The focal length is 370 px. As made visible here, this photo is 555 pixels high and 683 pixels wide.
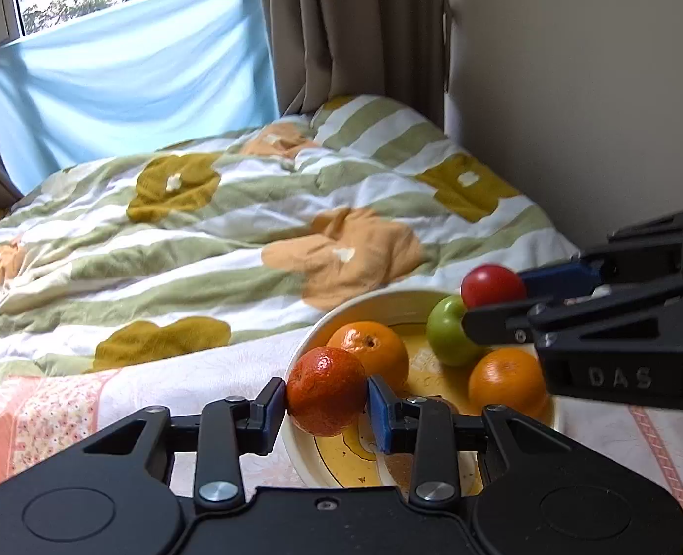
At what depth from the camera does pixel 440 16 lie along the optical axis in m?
0.993

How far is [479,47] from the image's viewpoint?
95.3cm

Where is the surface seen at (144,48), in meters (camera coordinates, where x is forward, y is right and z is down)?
(0.984, -0.687, -0.836)

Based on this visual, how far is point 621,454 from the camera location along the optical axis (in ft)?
0.684

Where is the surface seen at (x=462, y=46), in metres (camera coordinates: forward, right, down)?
(1.025, 0.416, -0.794)

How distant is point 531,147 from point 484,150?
0.763 ft

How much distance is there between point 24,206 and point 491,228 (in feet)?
4.707

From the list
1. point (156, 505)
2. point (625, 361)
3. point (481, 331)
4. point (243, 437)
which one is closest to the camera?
point (156, 505)

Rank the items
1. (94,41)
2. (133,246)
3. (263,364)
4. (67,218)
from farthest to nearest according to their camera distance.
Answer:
(94,41) > (67,218) > (133,246) > (263,364)

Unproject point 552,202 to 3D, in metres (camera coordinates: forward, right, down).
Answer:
(0.896, 0.592, -0.218)

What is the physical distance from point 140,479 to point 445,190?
2.711ft

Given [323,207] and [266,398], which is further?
[323,207]

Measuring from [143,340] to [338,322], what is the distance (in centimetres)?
41.0

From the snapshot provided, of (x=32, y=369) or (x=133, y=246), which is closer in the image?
(x=32, y=369)

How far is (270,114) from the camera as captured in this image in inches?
50.90

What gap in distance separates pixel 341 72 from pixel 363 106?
0.481ft

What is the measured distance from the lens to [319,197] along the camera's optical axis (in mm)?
750

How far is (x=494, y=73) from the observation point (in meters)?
0.940

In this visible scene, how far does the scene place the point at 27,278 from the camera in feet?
2.072

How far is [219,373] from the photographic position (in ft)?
0.946

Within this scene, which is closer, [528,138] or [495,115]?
[528,138]

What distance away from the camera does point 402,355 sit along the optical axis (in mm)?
241

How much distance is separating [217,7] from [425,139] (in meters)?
0.877
